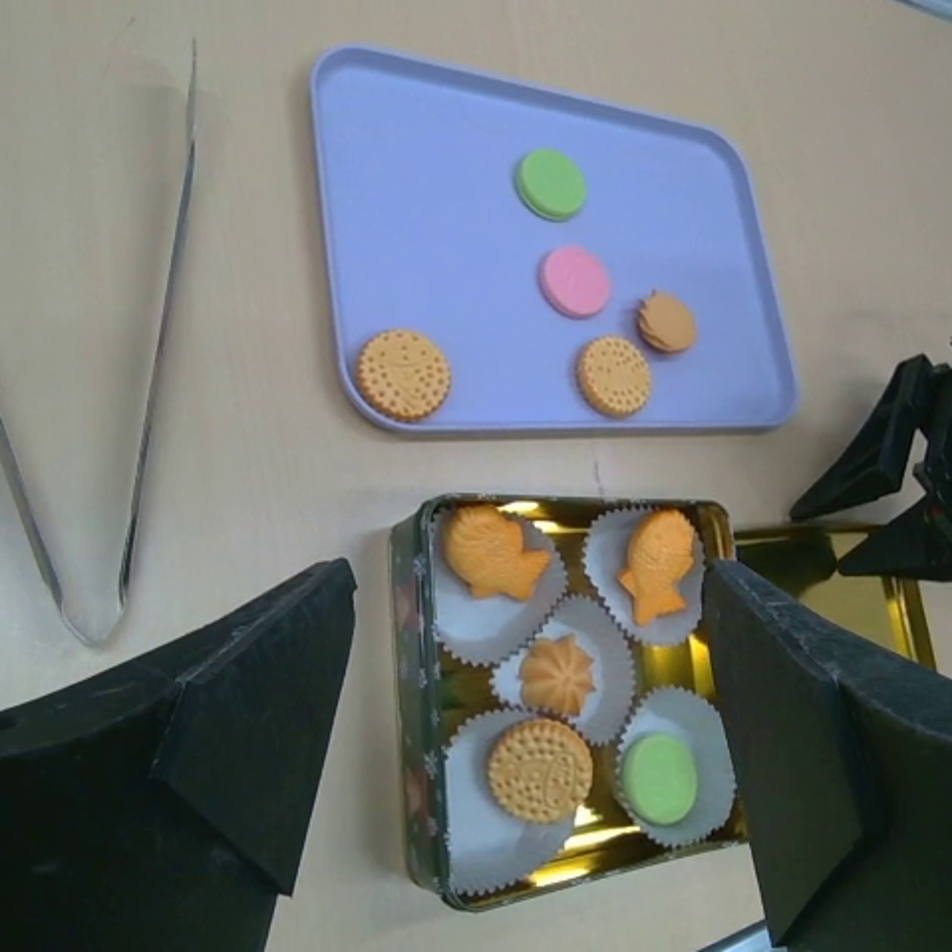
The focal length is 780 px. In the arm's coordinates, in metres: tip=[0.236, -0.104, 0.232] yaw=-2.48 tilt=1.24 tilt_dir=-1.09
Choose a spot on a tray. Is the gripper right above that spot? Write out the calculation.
Tray: pixel (436, 243)
Going straight down, the gripper lands at: (305, 662)
Error right in the image: about 0.047 m
Error up in the image: about 0.227 m
Image right, in the arm's axes = (cos(yaw), sin(yaw)) = (cos(-2.48), sin(-2.48)) = (-0.789, -0.614)
Image up, in the arm's axes = (-sin(yaw), cos(yaw)) = (0.614, -0.789)
Move = error right * image right + error up * image up = 0.047 * (-0.789, -0.614) + 0.227 * (0.614, -0.789) = (0.102, -0.208) m
Target = tip + move = (0.236, -0.104) + (0.102, -0.208) = (0.338, -0.312) m
Length of the move = sqrt(0.102^2 + (-0.208)^2) = 0.232 m
Lined up (within 0.02 m)? 0.232 >= 0.02, so no
